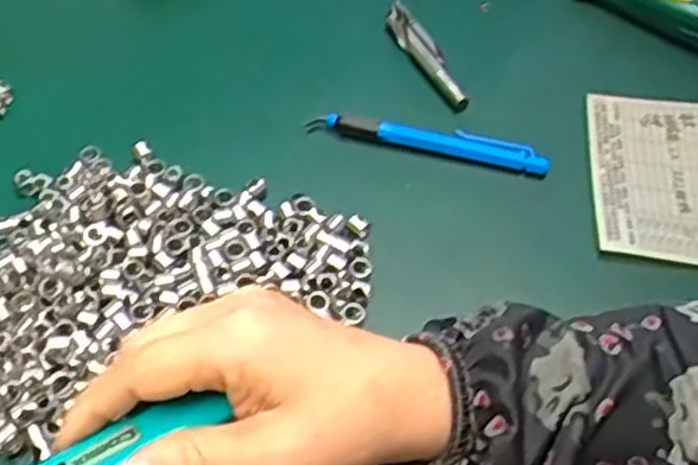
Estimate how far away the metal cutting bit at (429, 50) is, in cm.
48.0
